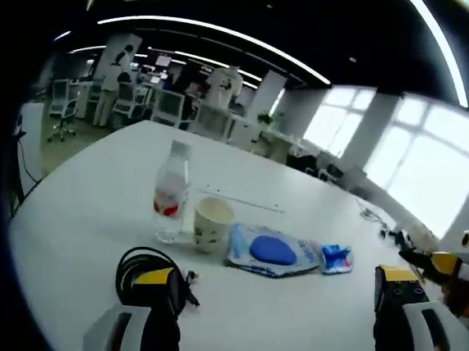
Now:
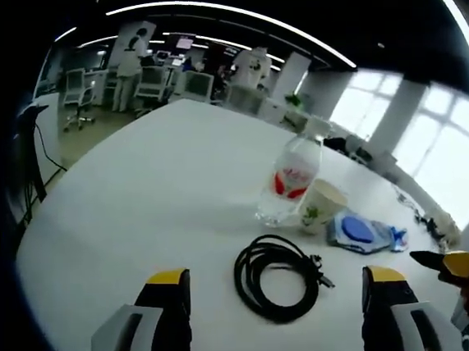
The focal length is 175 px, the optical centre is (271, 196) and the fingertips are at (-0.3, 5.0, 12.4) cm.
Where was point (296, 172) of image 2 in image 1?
[163, 191]
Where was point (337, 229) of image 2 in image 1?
[237, 248]
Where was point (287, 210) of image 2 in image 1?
[170, 227]
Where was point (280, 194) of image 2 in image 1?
[158, 212]
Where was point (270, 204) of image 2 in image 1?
[156, 221]
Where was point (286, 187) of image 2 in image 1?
[160, 205]
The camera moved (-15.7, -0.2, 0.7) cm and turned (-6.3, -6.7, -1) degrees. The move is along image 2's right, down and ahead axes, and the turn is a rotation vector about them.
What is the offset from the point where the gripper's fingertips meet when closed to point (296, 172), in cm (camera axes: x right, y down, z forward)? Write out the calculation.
Same point in image 1: (163, 191)
Lens distortion: too large to triangulate
Depth by eye ~ 21.7 cm
Right of the camera = (x - centre x) * depth / focal length = (296 - 271) * 21.7 / 175 = 3.1 cm
Down from the camera = (y - centre y) * depth / focal length = (172 - 196) * 21.7 / 175 = -3.0 cm
From the fingertips = (right, down, depth) - fingertips = (3.1, -3.0, 21.7) - (-0.3, 5.0, 12.4) = (3.4, -8.0, 9.3) cm
Would the fingertips close on that exact spot? no
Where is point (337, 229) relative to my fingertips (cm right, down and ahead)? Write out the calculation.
Same point in image 1: (237, 248)
Lens distortion: too large to triangulate
Depth by eye ~ 32.4 cm
Right of the camera ~ 12.9 cm
Down from the camera ~ 6.5 cm
From the fingertips = (right, down, depth) - fingertips = (12.9, 6.5, 32.4) - (-0.3, 5.0, 12.4) = (13.2, 1.5, 20.0) cm
Would the fingertips close on that exact spot? no
